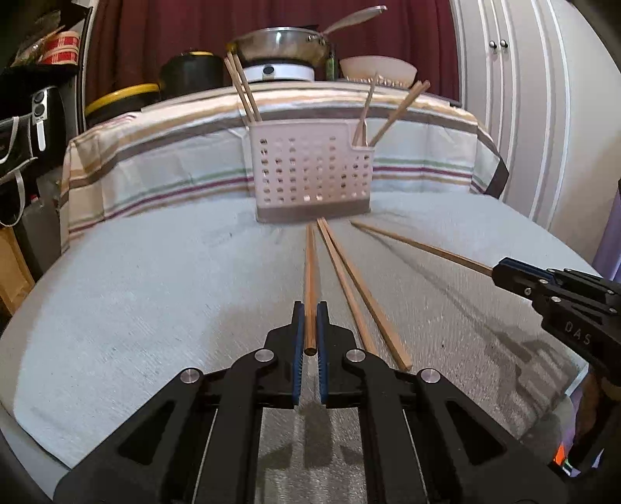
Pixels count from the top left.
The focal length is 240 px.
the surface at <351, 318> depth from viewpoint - 19 centimetres
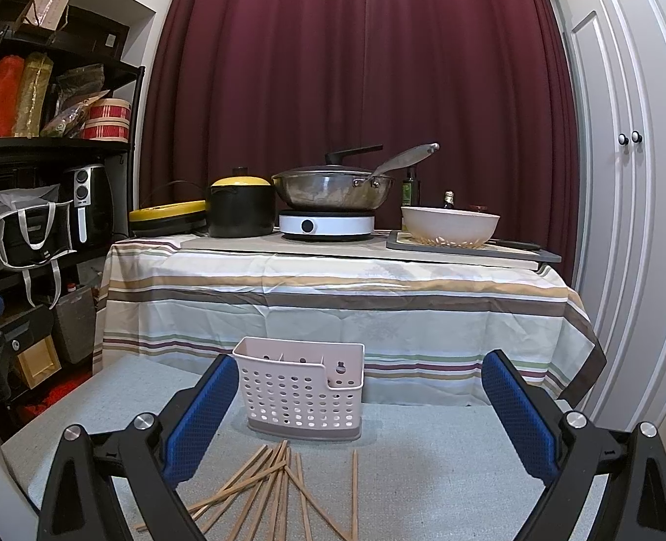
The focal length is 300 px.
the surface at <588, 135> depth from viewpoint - 71 centimetres
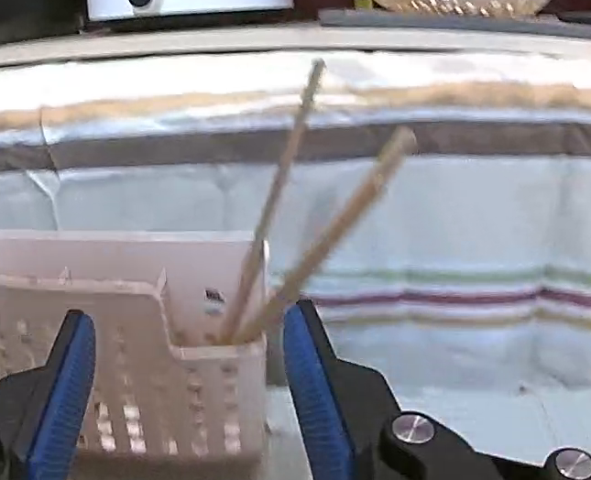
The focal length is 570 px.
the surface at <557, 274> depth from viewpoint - 46 centimetres
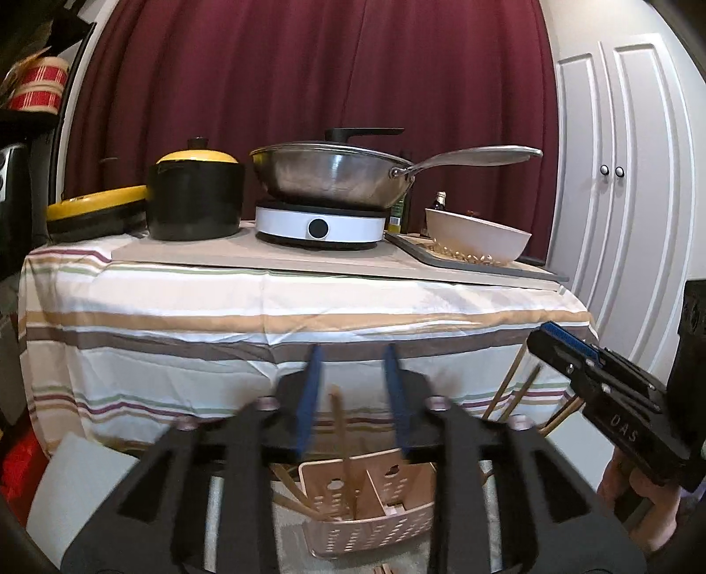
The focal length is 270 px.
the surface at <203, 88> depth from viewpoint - 59 centimetres
